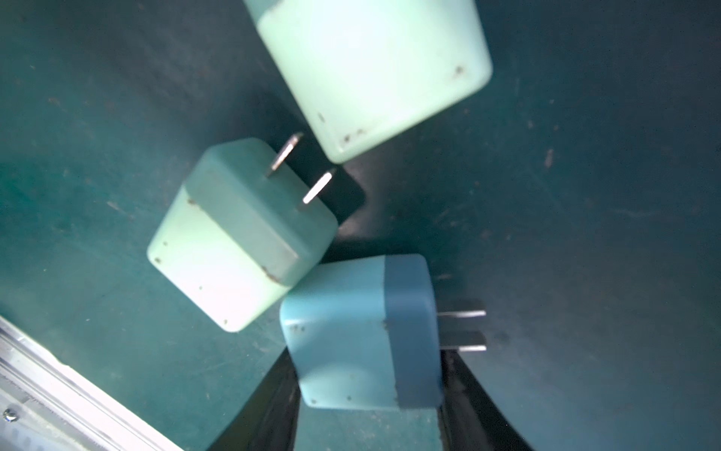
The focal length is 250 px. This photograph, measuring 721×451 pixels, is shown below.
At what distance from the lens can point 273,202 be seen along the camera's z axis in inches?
2.69

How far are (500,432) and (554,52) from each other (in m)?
0.090

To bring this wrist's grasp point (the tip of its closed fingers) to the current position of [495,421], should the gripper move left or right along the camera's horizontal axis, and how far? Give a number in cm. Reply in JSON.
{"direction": "right", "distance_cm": 2.9}

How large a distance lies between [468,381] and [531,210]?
0.052 meters

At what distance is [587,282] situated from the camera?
8.3 centimetres

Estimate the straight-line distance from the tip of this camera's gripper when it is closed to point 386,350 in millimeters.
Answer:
24

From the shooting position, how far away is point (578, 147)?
71 millimetres

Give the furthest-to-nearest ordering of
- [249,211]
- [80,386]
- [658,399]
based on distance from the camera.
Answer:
[80,386] → [658,399] → [249,211]

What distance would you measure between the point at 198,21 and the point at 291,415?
0.121 metres

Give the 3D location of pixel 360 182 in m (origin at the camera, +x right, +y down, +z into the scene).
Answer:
(0.000, -0.010, 0.085)

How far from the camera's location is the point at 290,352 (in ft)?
0.265

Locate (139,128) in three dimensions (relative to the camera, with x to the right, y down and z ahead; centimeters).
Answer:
(-8.2, -3.0, 9.4)

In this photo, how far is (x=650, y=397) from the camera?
3.60 inches

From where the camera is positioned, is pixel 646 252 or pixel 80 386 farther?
pixel 80 386

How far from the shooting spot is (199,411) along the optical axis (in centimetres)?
14.2

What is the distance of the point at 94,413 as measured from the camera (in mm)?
163

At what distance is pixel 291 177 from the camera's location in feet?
0.260

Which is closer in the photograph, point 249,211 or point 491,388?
point 249,211

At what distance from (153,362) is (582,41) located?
21.6cm

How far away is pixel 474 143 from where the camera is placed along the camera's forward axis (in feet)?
0.249

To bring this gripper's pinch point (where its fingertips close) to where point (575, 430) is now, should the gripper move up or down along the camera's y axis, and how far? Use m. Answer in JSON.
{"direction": "down", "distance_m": 0.030}

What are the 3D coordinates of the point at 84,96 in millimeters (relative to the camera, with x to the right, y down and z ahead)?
(-102, -41, 94)

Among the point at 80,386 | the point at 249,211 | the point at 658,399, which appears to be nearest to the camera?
the point at 249,211

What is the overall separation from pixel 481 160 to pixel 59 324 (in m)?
0.226

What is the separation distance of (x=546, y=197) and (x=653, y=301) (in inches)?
1.92

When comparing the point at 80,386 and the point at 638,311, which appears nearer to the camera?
the point at 638,311

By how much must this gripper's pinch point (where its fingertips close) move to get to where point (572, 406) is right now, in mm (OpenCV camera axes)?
(78, 19, 4)
